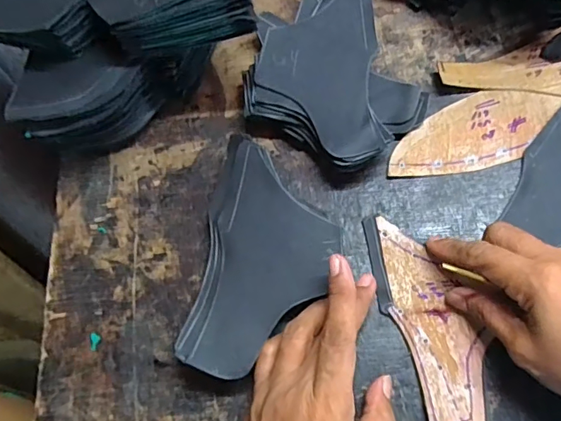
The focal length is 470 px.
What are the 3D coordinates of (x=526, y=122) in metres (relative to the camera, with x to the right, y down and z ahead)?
(0.186, -0.066, 0.335)

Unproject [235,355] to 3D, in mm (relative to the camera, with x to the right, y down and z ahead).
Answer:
(-25, 85, 292)

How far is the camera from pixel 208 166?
365 millimetres

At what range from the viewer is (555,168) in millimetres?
316

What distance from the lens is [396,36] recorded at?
38.0 cm

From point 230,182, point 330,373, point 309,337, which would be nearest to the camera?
point 330,373

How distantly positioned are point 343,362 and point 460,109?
21.2cm

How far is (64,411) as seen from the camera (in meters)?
0.325

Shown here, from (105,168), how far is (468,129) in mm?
278

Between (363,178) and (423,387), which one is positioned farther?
(363,178)

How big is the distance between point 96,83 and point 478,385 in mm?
308

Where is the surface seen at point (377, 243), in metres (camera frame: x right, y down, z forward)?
(0.067, 0.023, 0.322)

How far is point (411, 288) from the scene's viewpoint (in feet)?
1.015

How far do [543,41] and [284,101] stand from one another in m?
0.217

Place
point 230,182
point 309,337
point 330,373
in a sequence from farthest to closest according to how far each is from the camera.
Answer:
point 230,182
point 309,337
point 330,373

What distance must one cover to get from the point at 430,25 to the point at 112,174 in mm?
279

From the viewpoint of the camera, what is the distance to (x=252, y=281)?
0.309 metres

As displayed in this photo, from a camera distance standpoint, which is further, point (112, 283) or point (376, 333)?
point (112, 283)

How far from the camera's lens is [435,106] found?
35.0 cm

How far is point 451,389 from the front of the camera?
284 mm

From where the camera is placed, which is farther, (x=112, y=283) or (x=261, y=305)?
(x=112, y=283)

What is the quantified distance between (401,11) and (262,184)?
0.200 m

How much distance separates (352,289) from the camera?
266 millimetres
